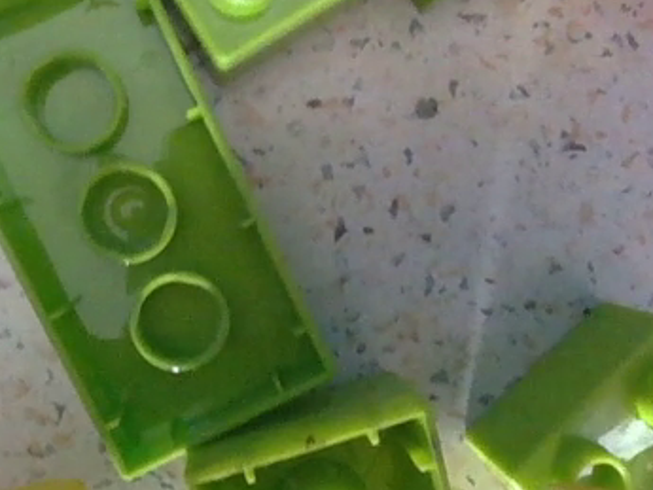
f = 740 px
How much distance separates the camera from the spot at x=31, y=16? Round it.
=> 4 inches
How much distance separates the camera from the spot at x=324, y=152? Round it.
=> 4 inches
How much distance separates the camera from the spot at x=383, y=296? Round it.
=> 4 inches
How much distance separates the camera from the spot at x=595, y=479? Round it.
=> 4 inches
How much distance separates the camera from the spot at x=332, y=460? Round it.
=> 4 inches
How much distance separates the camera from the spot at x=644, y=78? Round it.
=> 5 inches
